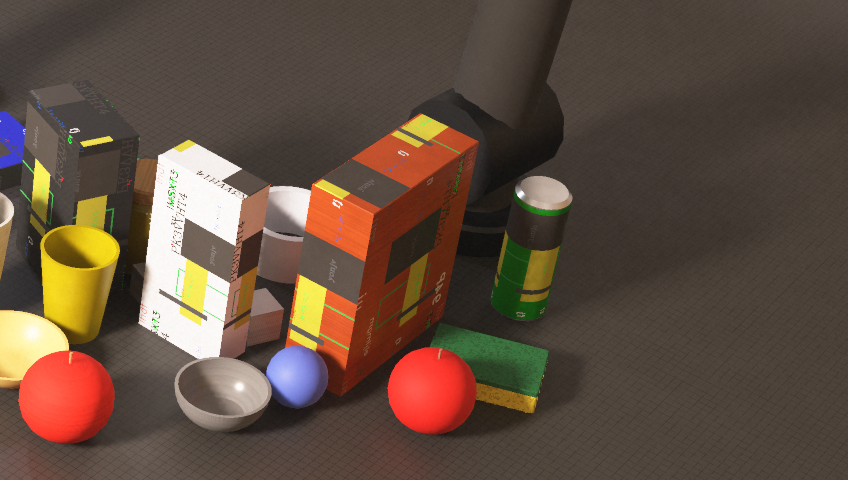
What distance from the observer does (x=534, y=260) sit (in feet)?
7.092

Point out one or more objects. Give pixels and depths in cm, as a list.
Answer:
- bowl (222, 393): 203.5 cm
- can (531, 248): 215.4 cm

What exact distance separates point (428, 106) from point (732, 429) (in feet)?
1.373

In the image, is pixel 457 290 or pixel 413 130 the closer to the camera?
pixel 413 130

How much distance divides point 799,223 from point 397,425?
0.588 m

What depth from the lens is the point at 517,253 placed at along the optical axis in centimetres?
216.3

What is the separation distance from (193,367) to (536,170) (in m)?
0.547

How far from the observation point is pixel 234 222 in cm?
198.5

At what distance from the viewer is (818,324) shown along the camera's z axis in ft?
7.492

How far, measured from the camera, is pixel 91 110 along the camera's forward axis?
2.069 m

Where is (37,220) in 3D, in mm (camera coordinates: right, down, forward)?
(-347, -18, 2121)

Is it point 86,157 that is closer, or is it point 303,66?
point 86,157

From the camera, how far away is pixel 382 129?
2.448 m

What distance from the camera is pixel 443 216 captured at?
208.8 centimetres

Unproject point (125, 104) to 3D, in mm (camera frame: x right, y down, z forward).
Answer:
(-304, -138, 2406)

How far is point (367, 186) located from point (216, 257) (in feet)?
0.473

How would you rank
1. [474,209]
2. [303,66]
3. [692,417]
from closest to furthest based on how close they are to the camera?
[692,417], [474,209], [303,66]

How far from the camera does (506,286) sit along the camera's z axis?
2186 millimetres
